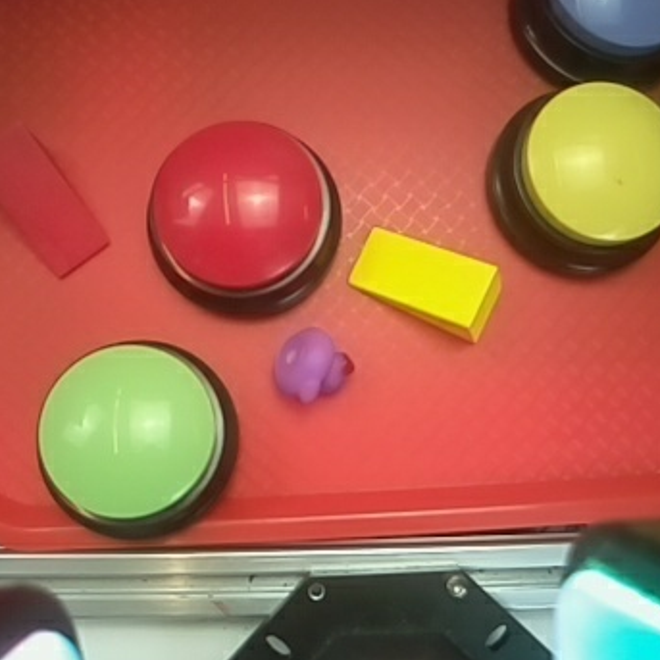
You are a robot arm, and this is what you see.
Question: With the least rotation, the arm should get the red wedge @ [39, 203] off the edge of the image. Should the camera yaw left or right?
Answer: right

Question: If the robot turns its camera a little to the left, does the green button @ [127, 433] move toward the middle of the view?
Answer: yes

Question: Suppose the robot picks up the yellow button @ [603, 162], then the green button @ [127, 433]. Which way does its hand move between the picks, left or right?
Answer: left

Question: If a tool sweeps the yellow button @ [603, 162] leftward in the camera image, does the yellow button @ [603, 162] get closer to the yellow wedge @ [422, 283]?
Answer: yes

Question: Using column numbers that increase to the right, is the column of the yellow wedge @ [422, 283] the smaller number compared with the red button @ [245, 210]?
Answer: no

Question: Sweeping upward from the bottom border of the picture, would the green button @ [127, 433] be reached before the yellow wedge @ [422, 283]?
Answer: yes

